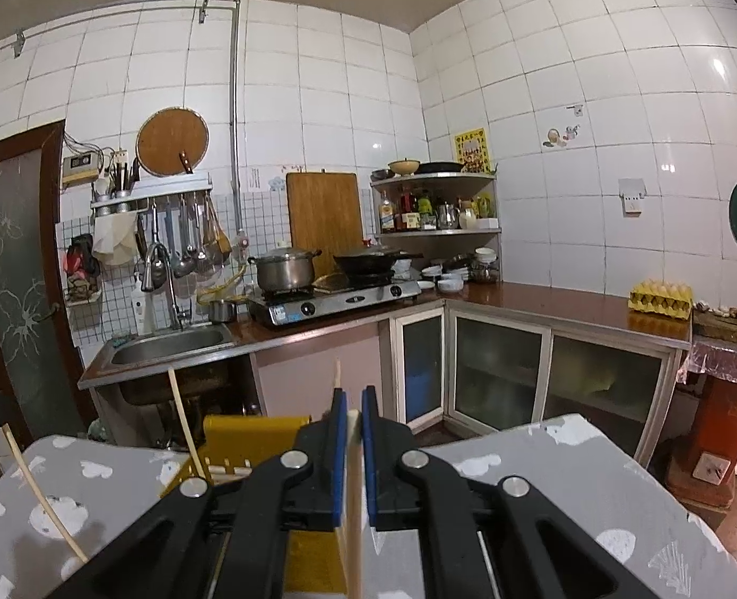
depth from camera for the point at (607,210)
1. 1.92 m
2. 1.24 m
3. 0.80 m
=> 2. 1.24 m
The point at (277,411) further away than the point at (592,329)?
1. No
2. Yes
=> 2. Yes
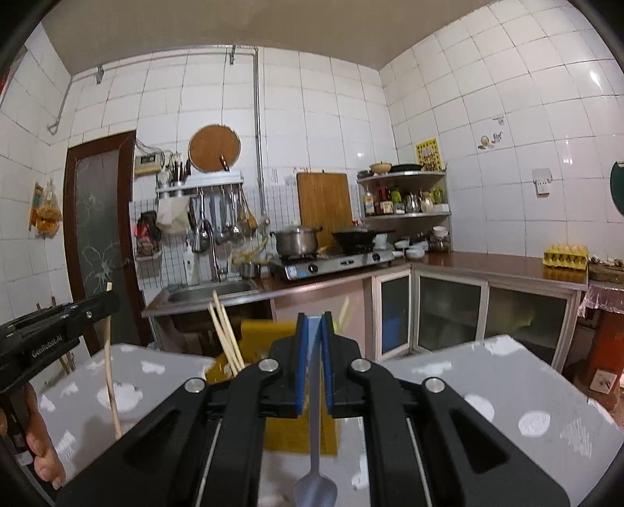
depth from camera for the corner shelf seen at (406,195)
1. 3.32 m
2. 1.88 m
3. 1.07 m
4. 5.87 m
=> 2. 1.88 m
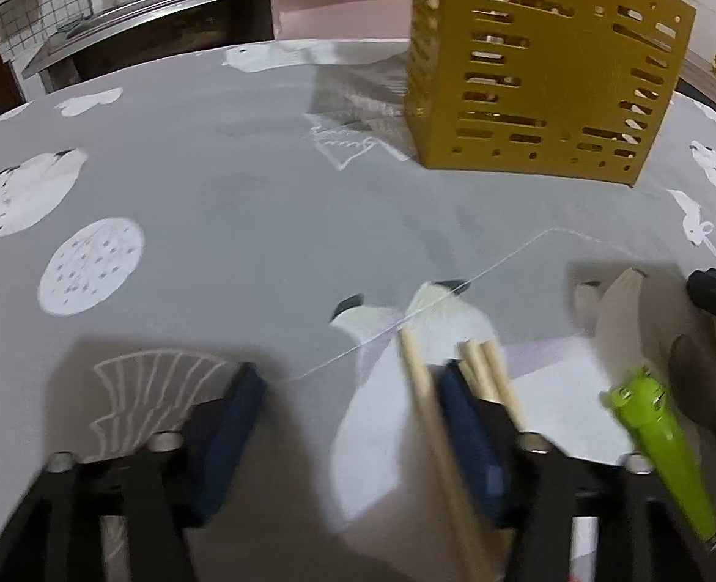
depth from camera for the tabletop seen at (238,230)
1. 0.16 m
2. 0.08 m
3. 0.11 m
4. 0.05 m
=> 1. 0.16 m
